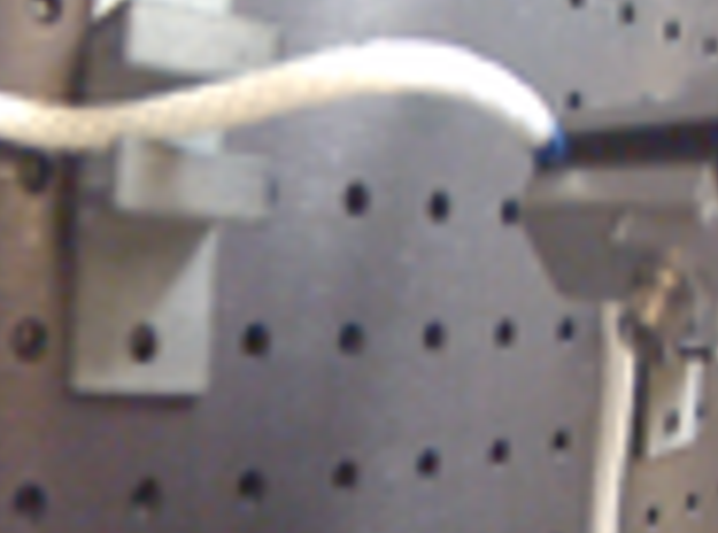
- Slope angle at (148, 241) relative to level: 2 deg
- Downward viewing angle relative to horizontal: 56 deg
